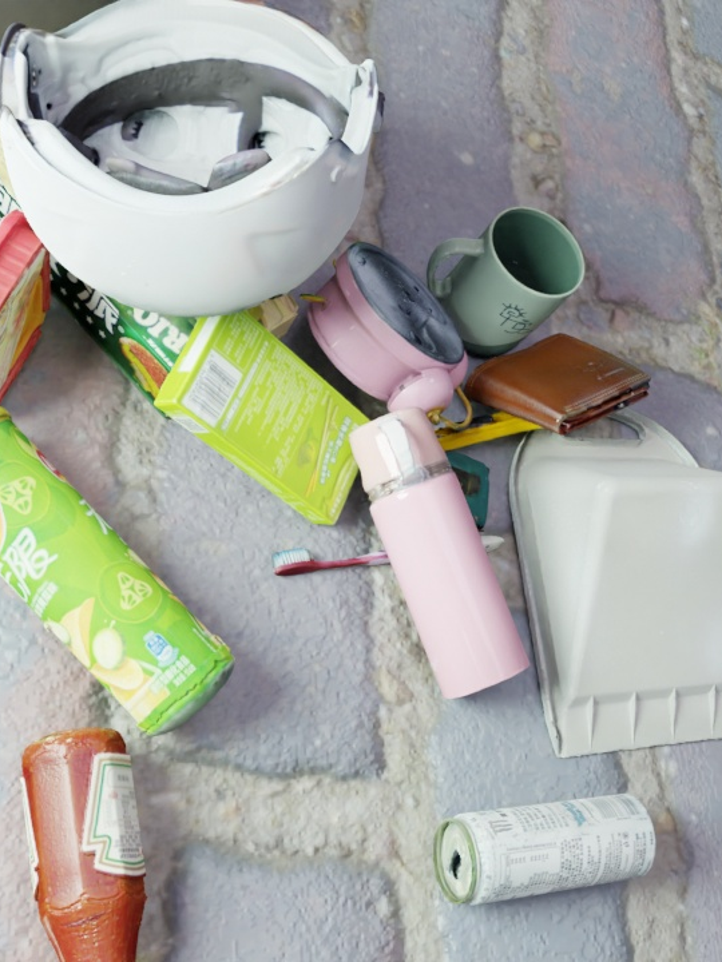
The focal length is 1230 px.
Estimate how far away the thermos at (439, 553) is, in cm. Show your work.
Opposite edges: (383, 414), (492, 687)
Actual size across the view ~ 20.2 cm
Size in pixels = sqrt((492 - 383)**2 + (687 - 414)**2) = 294 px
Depth = focal length * actual size / size in pixels = 1230 * 20.2 / 294 = 84.5 cm
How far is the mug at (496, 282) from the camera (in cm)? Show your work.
Opposite edges: (448, 313), (574, 236)
Actual size across the view ~ 11.7 cm
Size in pixels = sqrt((574 - 448)**2 + (313 - 236)**2) = 148 px
Depth = focal length * actual size / size in pixels = 1230 * 11.7 / 148 = 97.2 cm
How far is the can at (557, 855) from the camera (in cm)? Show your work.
Opposite edges: (434, 863), (656, 835)
Actual size across the view ~ 15.0 cm
Size in pixels = sqrt((656 - 434)**2 + (863 - 835)**2) = 224 px
Depth = focal length * actual size / size in pixels = 1230 * 15.0 / 224 = 82.4 cm
